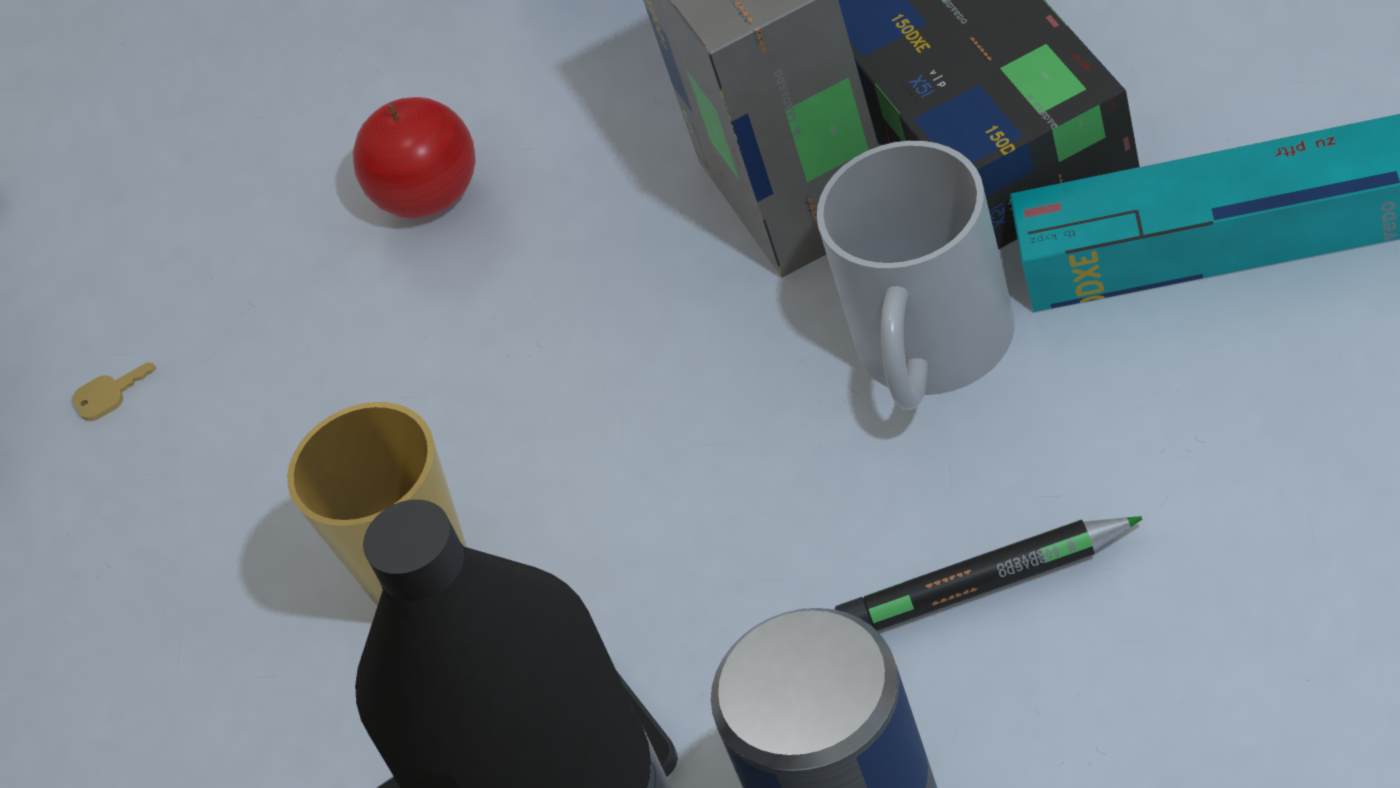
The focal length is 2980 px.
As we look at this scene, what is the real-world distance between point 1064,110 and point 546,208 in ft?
0.911

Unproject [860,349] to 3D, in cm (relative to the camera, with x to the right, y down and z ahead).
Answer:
(7.4, -2.1, 137.4)

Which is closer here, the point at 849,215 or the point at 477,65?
the point at 849,215

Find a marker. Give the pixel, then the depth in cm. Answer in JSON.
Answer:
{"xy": [985, 572], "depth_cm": 128.3}

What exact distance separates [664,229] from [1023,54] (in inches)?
7.84

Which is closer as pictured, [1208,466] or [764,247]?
[1208,466]

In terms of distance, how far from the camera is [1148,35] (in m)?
1.478

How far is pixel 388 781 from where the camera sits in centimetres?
129.7

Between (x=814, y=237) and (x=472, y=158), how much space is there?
0.190 metres

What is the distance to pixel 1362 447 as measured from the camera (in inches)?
51.00

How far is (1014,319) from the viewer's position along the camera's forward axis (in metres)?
1.385

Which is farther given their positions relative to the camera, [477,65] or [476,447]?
[477,65]

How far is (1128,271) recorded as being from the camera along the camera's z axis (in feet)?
4.484

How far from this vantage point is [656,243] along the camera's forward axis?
1469mm

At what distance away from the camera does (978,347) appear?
4.443 feet

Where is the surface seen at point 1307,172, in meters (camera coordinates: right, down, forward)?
(0.275, -0.100, 1.349)

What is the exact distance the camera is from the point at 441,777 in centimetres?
101.9

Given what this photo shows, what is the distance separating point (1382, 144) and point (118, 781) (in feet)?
2.097
